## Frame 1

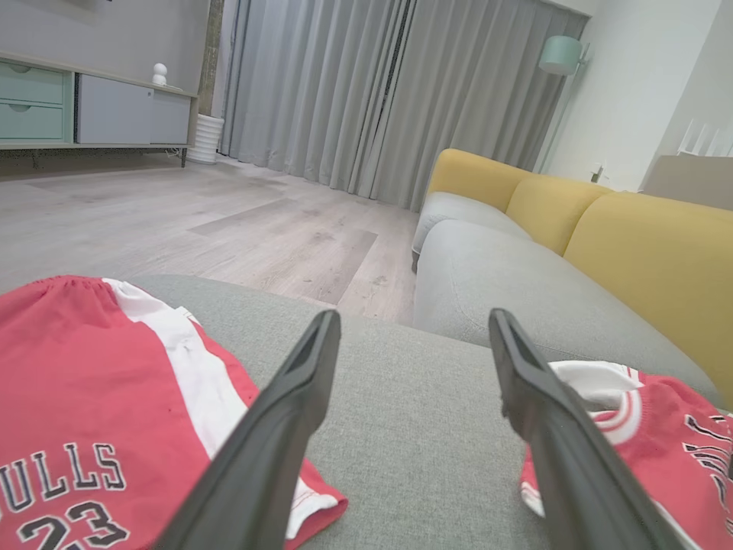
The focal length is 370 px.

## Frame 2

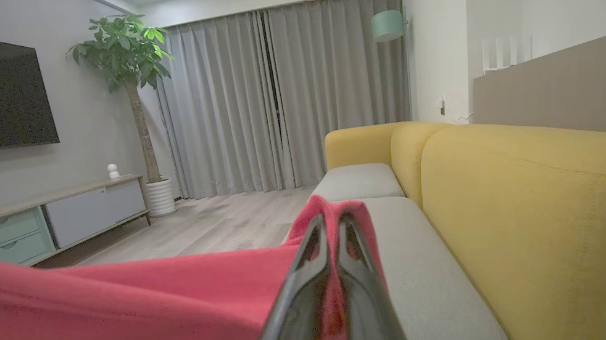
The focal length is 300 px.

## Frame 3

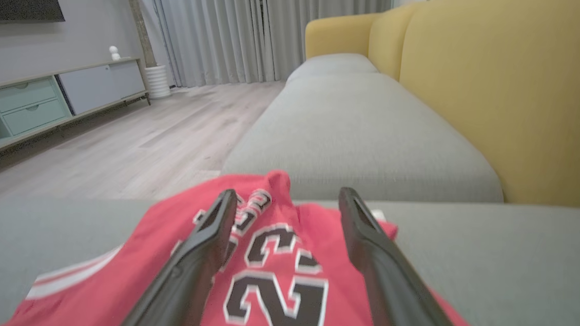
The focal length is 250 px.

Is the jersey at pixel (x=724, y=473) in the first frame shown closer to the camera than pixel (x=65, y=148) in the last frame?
Yes
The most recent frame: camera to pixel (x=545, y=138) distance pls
About 15.7 inches
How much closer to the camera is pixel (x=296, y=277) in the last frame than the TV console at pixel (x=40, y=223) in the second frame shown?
70.8 inches
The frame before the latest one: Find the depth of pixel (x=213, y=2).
About 140.9 inches
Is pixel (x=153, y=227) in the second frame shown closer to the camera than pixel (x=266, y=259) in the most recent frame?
No
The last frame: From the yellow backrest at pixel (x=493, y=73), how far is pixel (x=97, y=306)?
About 28.8 inches
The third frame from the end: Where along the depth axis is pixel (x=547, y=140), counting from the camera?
About 125.9 inches
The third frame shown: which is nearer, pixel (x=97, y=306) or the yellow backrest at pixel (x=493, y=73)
Pixel (x=97, y=306)
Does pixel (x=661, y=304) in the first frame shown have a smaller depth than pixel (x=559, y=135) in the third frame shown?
No
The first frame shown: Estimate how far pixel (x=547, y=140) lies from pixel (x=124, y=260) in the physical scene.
About 128.7 inches
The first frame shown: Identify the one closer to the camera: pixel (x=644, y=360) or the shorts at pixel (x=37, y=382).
The shorts at pixel (x=37, y=382)
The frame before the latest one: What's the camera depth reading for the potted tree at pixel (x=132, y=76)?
About 122.8 inches
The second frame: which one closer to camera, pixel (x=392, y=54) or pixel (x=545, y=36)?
Pixel (x=545, y=36)
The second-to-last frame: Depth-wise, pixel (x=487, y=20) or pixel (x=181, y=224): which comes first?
Pixel (x=487, y=20)
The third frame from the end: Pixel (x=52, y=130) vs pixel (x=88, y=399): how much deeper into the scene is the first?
About 60.2 inches
